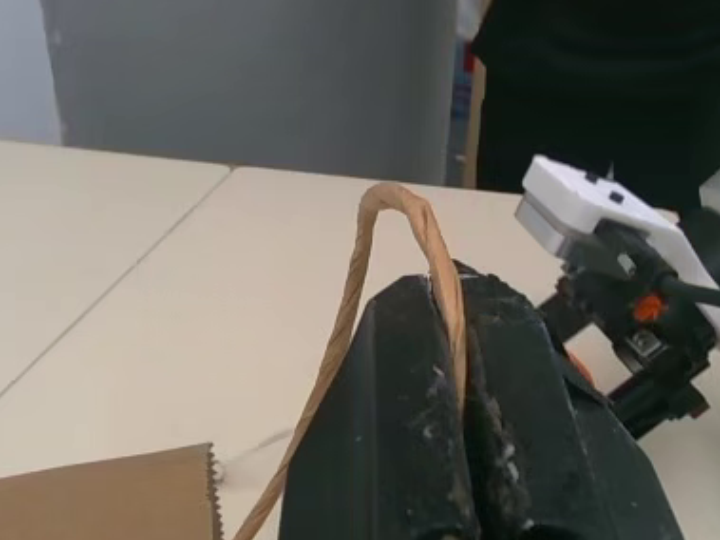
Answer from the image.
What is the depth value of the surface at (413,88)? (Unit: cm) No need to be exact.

99 cm

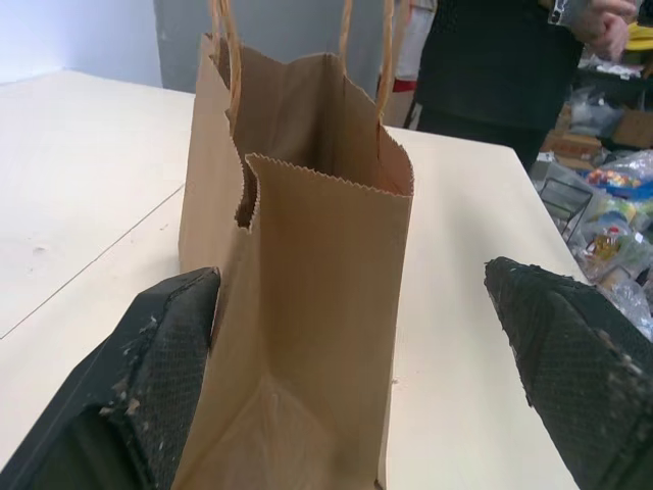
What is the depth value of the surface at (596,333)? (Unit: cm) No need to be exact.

6 cm

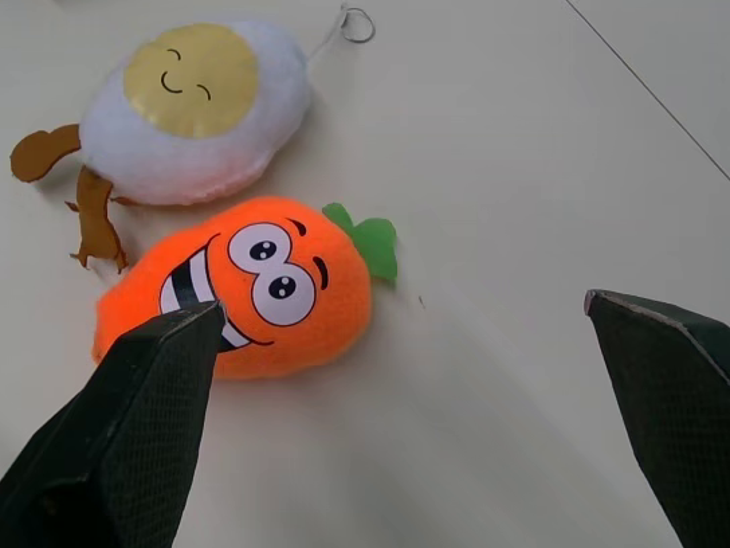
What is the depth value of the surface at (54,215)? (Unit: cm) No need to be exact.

20 cm

